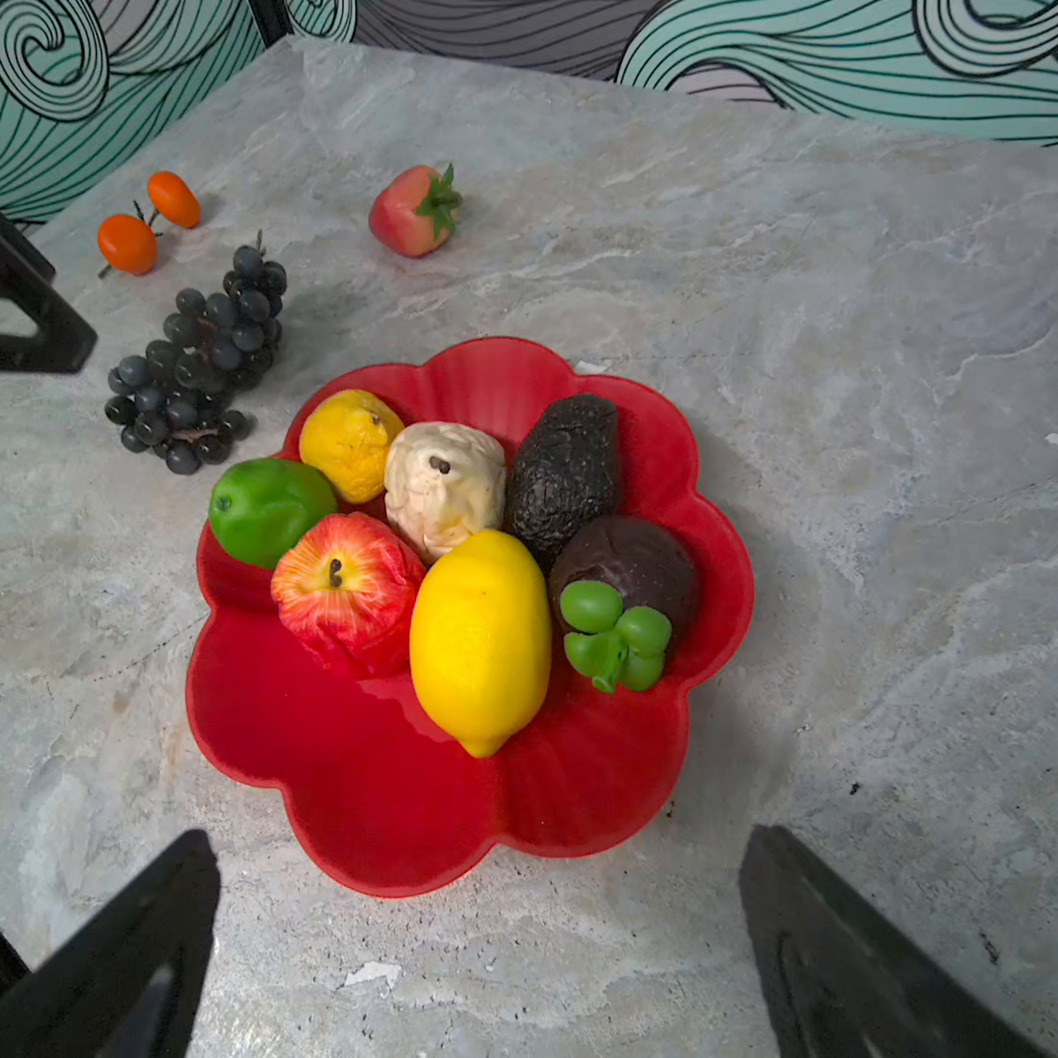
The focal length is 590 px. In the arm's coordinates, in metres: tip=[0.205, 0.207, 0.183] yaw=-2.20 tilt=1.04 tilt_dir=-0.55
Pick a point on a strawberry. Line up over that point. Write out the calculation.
Strawberry: at (412, 211)
Going straight down, the gripper lands at: (530, 908)
Gap right in the image ~ -0.065 m
Gap up in the image ~ 0.405 m
Image right, in the arm's axes = (cos(yaw), sin(yaw)) = (cos(-2.20), sin(-2.20)) = (-0.589, -0.808)
Image up, in the arm's axes = (-sin(yaw), cos(yaw)) = (0.808, -0.589)
Move = gap right * image right + gap up * image up = -0.065 * (-0.589, -0.808) + 0.405 * (0.808, -0.589) = (0.366, -0.186) m
New position = tip + move = (0.205, 0.207) + (0.366, -0.186) = (0.571, 0.021) m
Distance to move = sqrt(0.366**2 + (-0.186)**2) = 0.411 m
Already lined up (within 0.02 m)? 0.411 >= 0.02, so no
